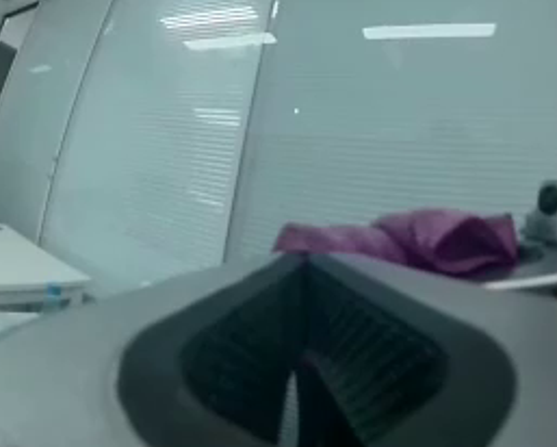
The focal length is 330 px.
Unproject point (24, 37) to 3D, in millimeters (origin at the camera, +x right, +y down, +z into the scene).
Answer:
(-2078, -1278, 1937)

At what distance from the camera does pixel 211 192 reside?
3.859 ft

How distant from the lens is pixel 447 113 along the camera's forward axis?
867 mm

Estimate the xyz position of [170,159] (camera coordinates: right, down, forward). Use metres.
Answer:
(-0.431, -0.235, 1.258)

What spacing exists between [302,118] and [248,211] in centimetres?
36.2

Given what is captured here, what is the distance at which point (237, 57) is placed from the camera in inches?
44.95

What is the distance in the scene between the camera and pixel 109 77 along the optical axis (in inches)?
56.69

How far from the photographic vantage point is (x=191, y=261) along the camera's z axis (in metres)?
1.208

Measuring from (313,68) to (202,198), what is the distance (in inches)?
24.12

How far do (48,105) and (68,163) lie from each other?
0.502 m

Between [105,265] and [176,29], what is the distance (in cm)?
110.4

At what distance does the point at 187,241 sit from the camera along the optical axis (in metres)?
1.216

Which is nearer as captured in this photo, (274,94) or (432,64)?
(432,64)

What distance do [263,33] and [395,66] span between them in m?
0.533

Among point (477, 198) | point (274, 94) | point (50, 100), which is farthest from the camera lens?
point (50, 100)

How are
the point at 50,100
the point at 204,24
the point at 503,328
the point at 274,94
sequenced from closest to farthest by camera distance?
the point at 503,328
the point at 274,94
the point at 204,24
the point at 50,100

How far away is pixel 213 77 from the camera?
1.181 meters

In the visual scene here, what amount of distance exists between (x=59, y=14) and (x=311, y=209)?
227.2cm

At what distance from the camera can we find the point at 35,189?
1.643 metres

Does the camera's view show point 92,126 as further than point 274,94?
Yes

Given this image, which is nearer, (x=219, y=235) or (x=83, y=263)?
(x=219, y=235)

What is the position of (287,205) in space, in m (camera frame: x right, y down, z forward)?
(0.028, -0.057, 1.067)

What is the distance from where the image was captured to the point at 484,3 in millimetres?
782
